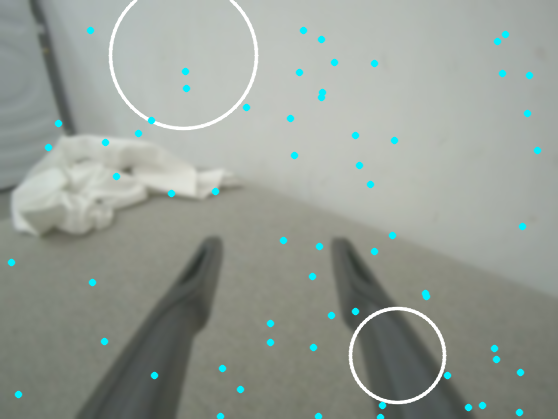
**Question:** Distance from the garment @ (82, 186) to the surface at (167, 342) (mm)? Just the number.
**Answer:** 461

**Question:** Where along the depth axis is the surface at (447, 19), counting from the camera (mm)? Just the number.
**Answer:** 381

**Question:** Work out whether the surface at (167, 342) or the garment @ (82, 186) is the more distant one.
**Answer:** garment @ (82, 186)

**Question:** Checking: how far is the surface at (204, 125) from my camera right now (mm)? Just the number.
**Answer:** 796

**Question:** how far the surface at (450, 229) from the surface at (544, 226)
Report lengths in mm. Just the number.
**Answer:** 123

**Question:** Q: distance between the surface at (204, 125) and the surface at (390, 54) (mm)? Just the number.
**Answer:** 519

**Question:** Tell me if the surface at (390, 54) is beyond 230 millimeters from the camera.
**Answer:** yes

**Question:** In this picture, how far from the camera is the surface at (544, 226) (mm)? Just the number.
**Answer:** 394

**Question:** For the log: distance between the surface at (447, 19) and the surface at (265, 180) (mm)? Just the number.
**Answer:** 470

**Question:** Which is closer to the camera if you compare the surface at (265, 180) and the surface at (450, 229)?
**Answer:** surface at (450, 229)

